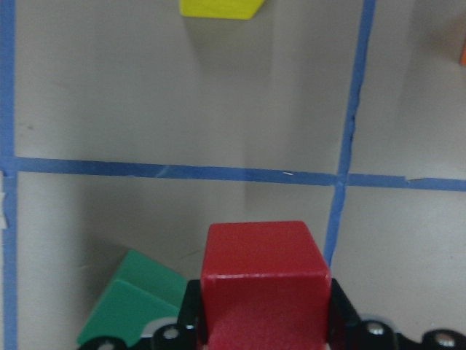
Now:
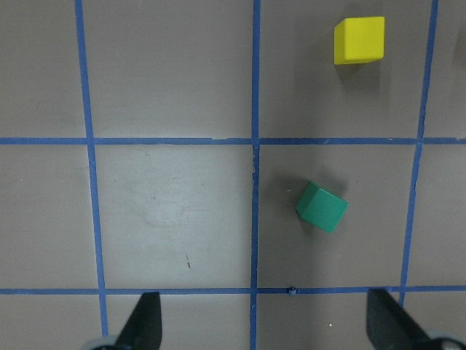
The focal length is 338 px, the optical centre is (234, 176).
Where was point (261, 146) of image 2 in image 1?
[20, 174]
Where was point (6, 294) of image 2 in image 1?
out of view
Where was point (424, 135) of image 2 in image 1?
[351, 171]
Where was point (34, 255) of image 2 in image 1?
out of view
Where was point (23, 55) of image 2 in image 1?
out of view
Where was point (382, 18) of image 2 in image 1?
out of view
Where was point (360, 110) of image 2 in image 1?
[231, 114]
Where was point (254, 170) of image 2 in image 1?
[5, 226]
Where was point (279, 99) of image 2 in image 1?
[57, 76]
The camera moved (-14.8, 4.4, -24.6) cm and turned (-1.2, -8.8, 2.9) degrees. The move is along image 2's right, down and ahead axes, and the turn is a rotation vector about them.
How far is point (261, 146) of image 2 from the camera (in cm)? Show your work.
In image 1: (20, 174)
Lens distortion: small
Corrected for the turn = (20, 174) rotated by (1.2, 8.8, -2.9) degrees = (87, 176)
Disparity in x = 87 - 261 = -174 px
Pixels from centre = 87 - 234 = -147 px
Depth = (focal length · move right - pixels from centre · move ahead) / disparity = (338 · (-14.8) - (-147) · (-24.6)) / (-174) = (-5002.4 - 3616.2) / (-174) = -8618.6 / (-174) = 49.5 cm
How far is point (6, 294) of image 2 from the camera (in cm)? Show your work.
In image 1: out of view, so can't triangulate
Estimated depth ≈ 53.3 cm
